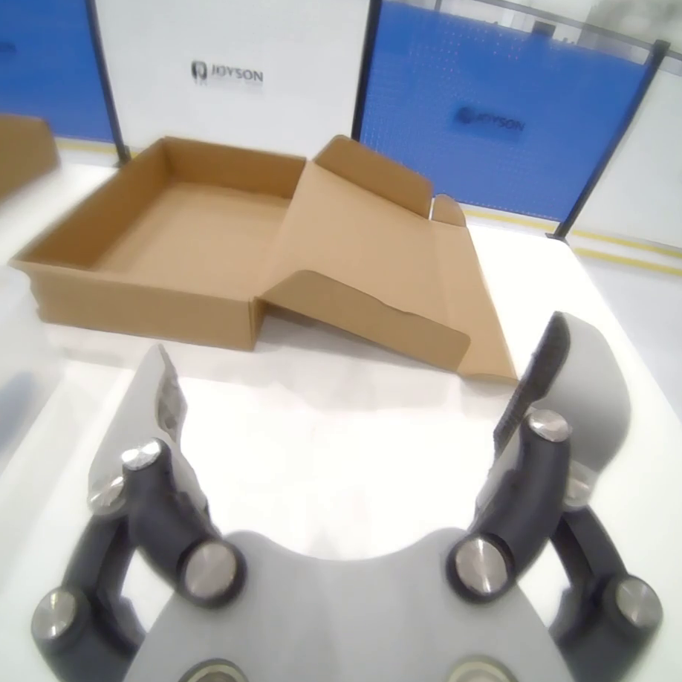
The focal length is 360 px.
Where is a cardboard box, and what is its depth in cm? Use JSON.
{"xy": [195, 236], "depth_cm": 45.6}
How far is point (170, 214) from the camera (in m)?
0.48
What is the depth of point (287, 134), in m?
2.18
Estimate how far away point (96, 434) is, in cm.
26.9
